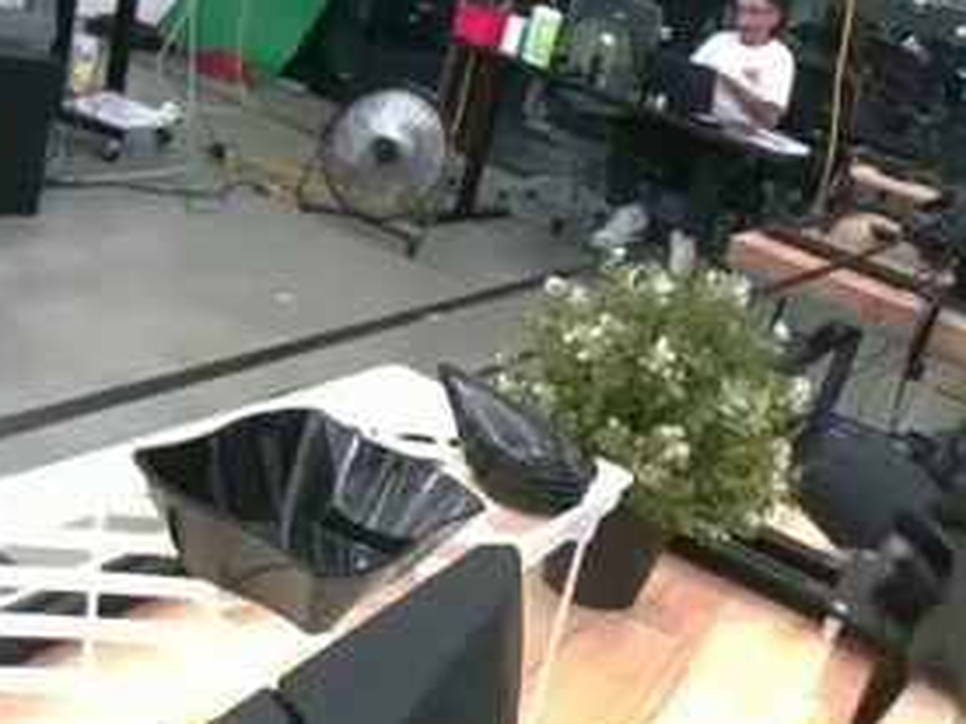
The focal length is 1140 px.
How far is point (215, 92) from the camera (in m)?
4.694
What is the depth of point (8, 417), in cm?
231.8
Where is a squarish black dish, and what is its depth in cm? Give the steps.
Pixel: (302, 512)
Endpoints: (163, 448), (406, 565)
Apparent size = sqrt((406 - 163)**2 + (565 - 448)**2) = 270 px
Actual size ~ 8.7 cm
Distance = focal length * actual size / apparent size = 1140 * 8.7 / 270 = 36.7 cm
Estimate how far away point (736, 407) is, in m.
0.605
